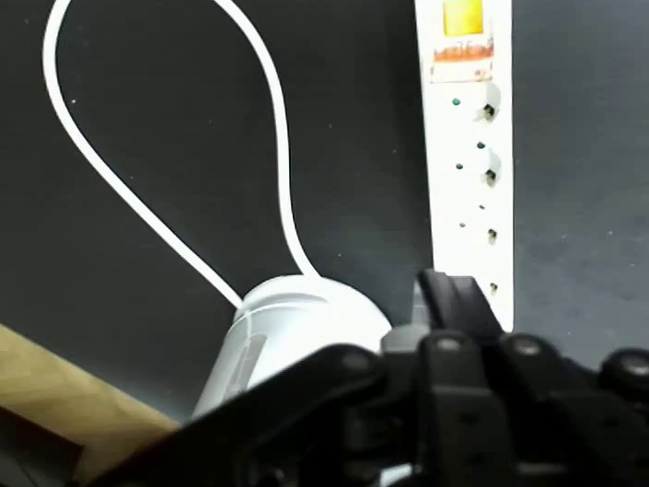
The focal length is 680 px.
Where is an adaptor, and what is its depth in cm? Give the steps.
Position in the image: (469, 128)
Edges: (424, 119), (512, 118)
Apparent size = √((512 - 424)² + (119 - 118)²) = 88 px
Real size ≈ 5.1 cm
Distance from the camera = focal length · real size / apparent size = 680 · 5.1 / 88 = 39.4 cm
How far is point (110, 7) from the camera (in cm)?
44.1
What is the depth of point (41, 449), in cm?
190.9
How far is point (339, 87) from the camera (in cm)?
43.6
